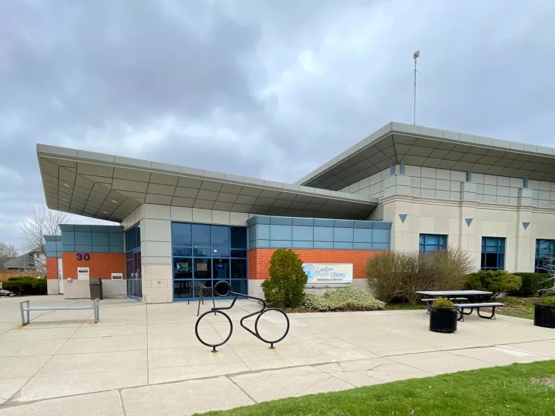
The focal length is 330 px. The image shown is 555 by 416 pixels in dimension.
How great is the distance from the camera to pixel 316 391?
15.2 feet

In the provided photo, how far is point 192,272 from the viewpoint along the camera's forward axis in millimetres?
14945

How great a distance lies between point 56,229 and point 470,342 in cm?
3738

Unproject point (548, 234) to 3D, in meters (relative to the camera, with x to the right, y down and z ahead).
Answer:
(15.71, 1.55, 19.19)

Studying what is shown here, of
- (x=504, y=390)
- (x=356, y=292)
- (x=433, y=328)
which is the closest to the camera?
(x=504, y=390)

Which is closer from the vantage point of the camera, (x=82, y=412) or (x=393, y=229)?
(x=82, y=412)

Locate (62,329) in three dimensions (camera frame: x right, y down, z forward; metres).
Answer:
(-5.69, 3.22, 8.74)

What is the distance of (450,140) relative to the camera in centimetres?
1580

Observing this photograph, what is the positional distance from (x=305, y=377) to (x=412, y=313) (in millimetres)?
8069

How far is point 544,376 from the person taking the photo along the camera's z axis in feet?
16.8

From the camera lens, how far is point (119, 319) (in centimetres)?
1013

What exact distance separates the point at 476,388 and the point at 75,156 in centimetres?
1261

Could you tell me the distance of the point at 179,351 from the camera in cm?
667

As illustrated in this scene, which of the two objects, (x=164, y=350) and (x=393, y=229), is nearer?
(x=164, y=350)

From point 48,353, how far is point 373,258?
1162 centimetres

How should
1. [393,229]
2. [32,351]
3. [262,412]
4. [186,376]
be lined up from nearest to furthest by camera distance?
[262,412] → [186,376] → [32,351] → [393,229]

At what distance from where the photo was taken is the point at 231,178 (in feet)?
45.8

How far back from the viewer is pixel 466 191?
17.4 metres

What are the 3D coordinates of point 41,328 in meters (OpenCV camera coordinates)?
(-6.31, 3.24, 8.86)

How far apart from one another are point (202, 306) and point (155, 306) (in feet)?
5.95

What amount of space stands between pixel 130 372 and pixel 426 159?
15657 mm

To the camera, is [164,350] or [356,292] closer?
[164,350]

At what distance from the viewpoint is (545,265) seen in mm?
18625
